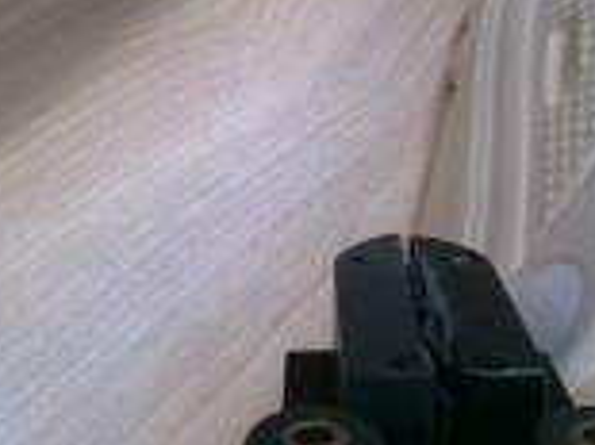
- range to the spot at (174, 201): 15.7 cm
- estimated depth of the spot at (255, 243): 15.6 cm
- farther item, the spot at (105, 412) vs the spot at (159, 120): The spot at (159, 120)
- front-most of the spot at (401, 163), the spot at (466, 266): The spot at (466, 266)
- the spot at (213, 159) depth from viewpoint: 16.2 cm
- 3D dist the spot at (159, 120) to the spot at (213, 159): 1.3 cm
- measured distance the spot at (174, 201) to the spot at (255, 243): 1.7 cm
